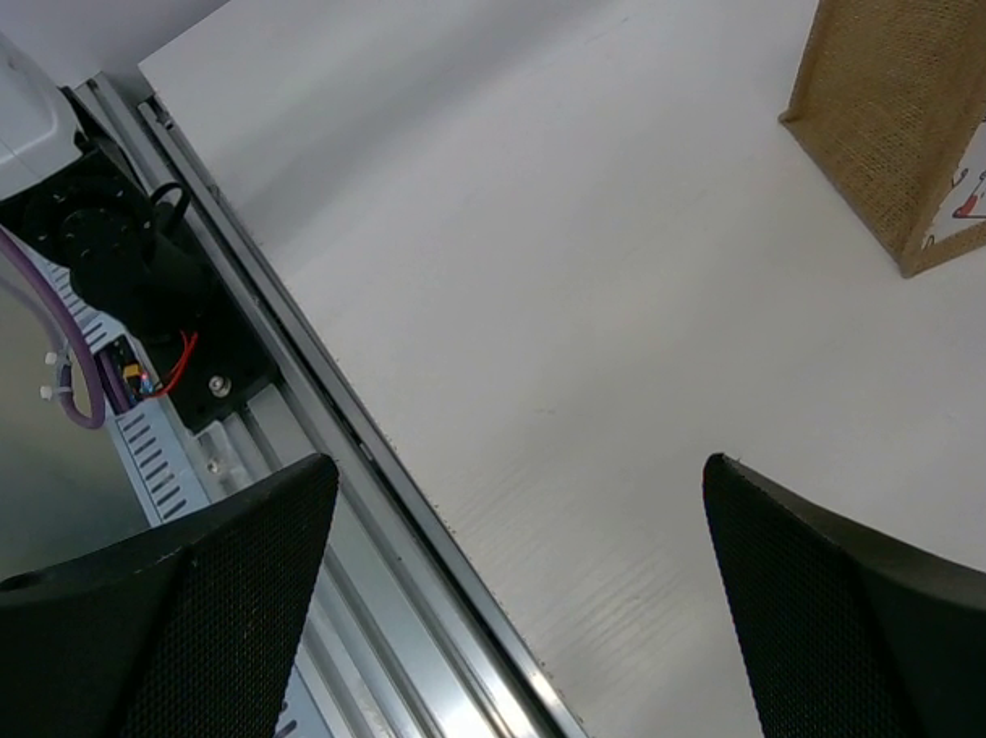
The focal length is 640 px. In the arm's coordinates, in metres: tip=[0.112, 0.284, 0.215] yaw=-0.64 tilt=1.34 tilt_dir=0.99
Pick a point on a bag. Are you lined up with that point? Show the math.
Bag: at (912, 109)
Where the gripper would land if lowered vertically: (612, 586)
Error right in the picture ≈ 0.171 m
Error up in the picture ≈ 0.214 m
Picture right, in the arm's axes = (cos(yaw), sin(yaw)) = (cos(-0.64), sin(-0.64)) = (0.802, -0.597)
Picture up, in the arm's axes = (-sin(yaw), cos(yaw)) = (0.597, 0.802)
Move = error right × picture right + error up × picture up = 0.171 × (0.802, -0.597) + 0.214 × (0.597, 0.802) = (0.265, 0.070) m
New position = tip + move = (0.112, 0.284) + (0.265, 0.070) = (0.377, 0.354) m
Distance to move = √(0.265² + 0.070²) = 0.274 m
Lined up (within 0.02 m)? 0.274 ≥ 0.02, so no
